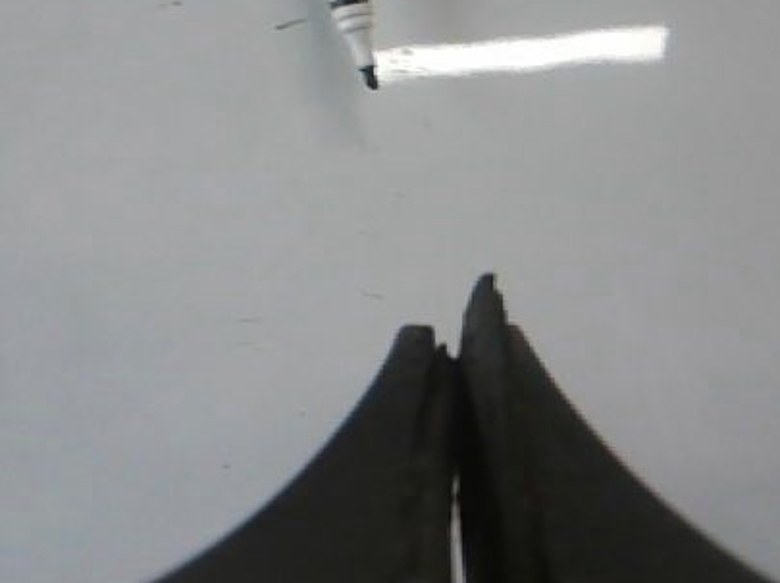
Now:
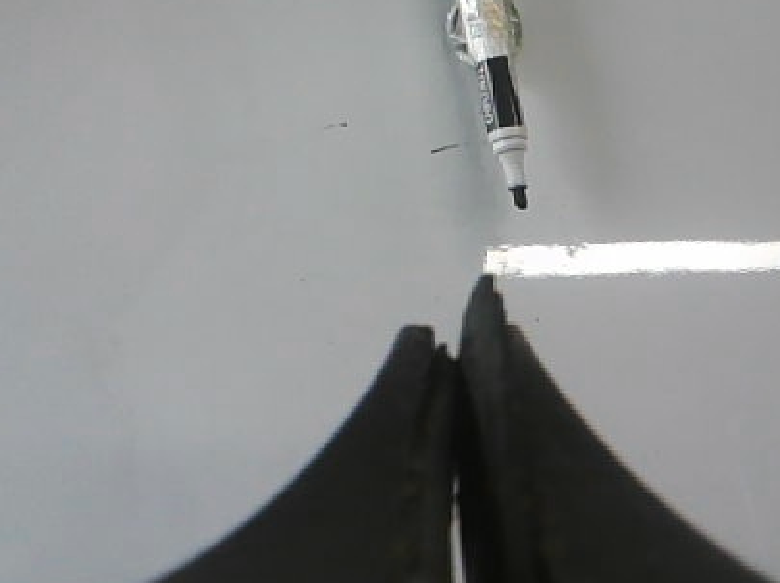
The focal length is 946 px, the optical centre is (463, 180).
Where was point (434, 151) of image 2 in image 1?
[277, 27]
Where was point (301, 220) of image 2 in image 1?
[141, 111]
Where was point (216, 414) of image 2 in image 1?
[76, 316]
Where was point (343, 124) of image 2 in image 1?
[175, 3]
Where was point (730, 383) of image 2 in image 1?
[587, 238]
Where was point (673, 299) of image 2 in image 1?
[530, 162]
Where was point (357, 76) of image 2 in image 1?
out of view
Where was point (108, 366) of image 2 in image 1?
out of view
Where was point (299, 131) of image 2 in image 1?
[127, 15]
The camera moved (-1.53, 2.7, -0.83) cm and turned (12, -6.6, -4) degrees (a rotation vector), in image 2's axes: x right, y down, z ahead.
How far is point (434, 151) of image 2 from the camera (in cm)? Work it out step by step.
Same point in image 1: (277, 27)
Lens distortion: small
With the camera's turn undone = (277, 27) rotated by (-12, 6.6, 4) degrees = (394, 219)
Parallax in y = 219 - 151 = 68 px
Pixels from centre = 219 - 180 = 39 px
Depth = (focal length * move down - pixels from centre * move ahead) / parallax = (946 * 2.7 - 39 * (-0.83)) / 68 = (2554.2 - (-32.37)) / 68 = 2586.57 / 68 = 38.0 cm
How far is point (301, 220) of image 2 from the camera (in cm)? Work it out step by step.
Same point in image 1: (141, 111)
Lens distortion: small
With the camera's turn undone = (141, 111) rotated by (-12, 6.6, 4) degrees = (256, 291)
Parallax in y = 291 - 220 = 71 px
Pixels from centre = 291 - 180 = 111 px
Depth = (focal length * move down - pixels from centre * move ahead) / parallax = (946 * 2.7 - 111 * (-0.83)) / 71 = (2554.2 - (-92.13)) / 71 = 2646.33 / 71 = 37.3 cm
